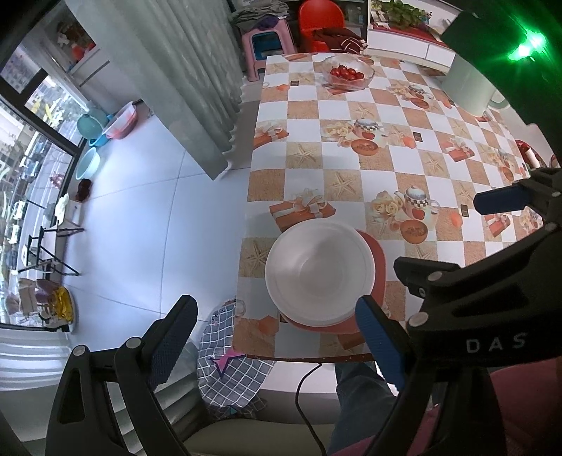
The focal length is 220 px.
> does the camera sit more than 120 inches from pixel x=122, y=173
No
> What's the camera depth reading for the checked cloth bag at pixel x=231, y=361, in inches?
31.0 inches
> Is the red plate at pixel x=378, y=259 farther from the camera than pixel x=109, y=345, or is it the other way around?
Pixel x=109, y=345
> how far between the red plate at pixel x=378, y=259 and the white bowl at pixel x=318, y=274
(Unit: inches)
3.5 inches
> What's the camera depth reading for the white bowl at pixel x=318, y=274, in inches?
11.8 inches
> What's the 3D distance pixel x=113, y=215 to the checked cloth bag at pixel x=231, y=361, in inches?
50.9 inches
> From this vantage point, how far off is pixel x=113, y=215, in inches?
49.1 inches
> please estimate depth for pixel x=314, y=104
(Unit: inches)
15.7 inches
